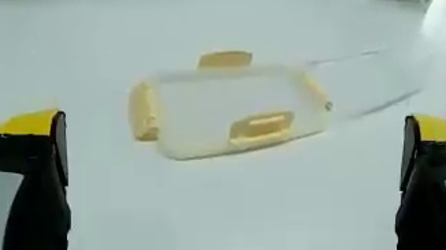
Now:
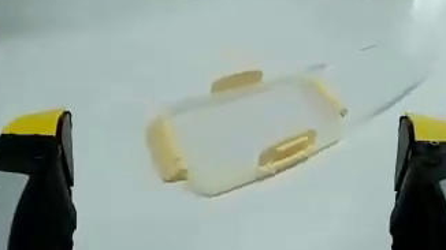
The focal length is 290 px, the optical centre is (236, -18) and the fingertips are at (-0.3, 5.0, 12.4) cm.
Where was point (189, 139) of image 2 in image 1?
[168, 106]
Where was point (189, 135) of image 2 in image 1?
[170, 103]
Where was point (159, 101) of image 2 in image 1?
[147, 70]
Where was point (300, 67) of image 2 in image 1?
[295, 60]
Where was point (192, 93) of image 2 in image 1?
[181, 67]
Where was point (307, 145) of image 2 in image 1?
[283, 126]
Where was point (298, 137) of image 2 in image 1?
[274, 115]
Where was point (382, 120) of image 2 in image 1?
[369, 121]
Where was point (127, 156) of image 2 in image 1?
[107, 112]
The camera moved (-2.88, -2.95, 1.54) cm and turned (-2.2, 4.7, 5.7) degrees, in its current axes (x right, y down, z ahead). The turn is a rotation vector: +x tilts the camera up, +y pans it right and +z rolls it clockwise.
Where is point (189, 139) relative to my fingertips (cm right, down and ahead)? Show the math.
In image 1: (168, 106)
Lens distortion: too large to triangulate
Depth by eye ≈ 24.1 cm
Right of the camera ≈ -4.4 cm
Down from the camera ≈ 14.6 cm
Offset = (right, down, depth) - fingertips = (-4.4, 14.6, 24.1) - (-0.3, 5.0, 12.4) = (-4.1, 9.6, 11.7) cm
If I closed now, would that point be between the fingertips? no
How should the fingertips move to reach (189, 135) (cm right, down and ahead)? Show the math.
In image 1: (170, 103)
Lens distortion: too large to triangulate
Depth by eye ≈ 24.4 cm
Right of the camera ≈ -4.5 cm
Down from the camera ≈ 14.5 cm
Offset = (right, down, depth) - fingertips = (-4.5, 14.5, 24.4) - (-0.3, 5.0, 12.4) = (-4.2, 9.5, 12.0) cm
If I closed now, would that point be between the fingertips? no
